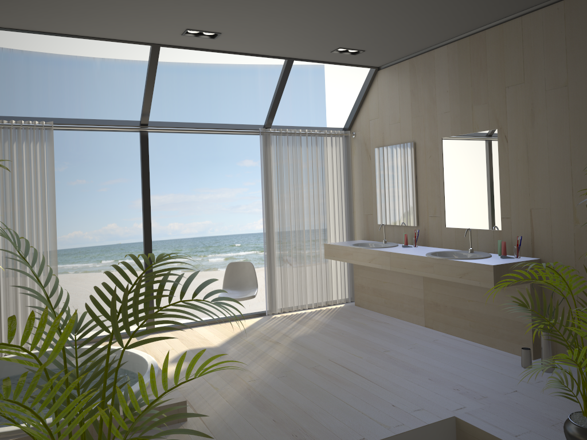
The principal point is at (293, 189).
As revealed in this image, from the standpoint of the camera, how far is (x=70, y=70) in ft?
47.0

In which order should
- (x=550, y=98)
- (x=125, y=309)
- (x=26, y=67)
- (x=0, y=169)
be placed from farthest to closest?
(x=26, y=67) → (x=0, y=169) → (x=550, y=98) → (x=125, y=309)

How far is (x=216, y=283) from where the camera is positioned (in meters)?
15.7

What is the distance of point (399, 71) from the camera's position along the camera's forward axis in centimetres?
543

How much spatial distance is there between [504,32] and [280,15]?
188cm

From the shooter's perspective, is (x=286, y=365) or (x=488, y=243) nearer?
(x=286, y=365)

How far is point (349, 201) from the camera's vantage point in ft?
20.2

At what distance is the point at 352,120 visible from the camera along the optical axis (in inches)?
243

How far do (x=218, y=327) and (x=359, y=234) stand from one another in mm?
2023

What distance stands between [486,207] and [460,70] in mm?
1290

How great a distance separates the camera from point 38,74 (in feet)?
45.7

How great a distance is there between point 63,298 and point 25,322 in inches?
415

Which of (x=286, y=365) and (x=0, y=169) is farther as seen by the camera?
(x=0, y=169)

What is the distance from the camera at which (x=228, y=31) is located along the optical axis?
431 cm

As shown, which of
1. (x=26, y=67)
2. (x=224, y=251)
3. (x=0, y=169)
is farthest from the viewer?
(x=224, y=251)

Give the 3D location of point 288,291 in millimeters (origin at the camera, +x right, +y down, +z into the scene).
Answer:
(-62, 1158, 5772)

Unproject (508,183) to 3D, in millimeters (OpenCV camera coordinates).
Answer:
(1798, -50, 4239)

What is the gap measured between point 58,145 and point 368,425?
1345 centimetres

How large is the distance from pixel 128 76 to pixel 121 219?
4.24m

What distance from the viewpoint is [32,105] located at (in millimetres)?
13805

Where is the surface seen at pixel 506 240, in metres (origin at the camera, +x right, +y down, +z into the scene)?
(1.79, 0.43, 4.28)

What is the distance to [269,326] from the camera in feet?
17.2
